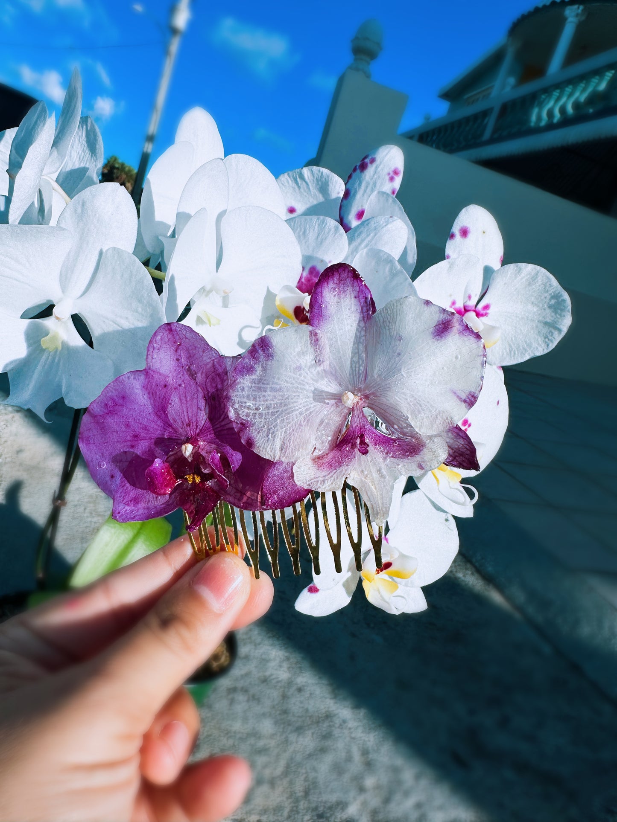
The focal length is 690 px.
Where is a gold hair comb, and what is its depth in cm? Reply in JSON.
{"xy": [288, 531], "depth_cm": 22.8}
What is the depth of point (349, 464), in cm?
21.0
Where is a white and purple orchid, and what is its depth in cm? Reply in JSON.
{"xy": [360, 391], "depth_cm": 21.0}
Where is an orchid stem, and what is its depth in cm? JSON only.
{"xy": [57, 504], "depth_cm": 42.9}
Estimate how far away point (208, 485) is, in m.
0.22
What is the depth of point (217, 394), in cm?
21.4
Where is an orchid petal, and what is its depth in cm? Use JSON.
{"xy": [425, 364], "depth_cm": 20.2}
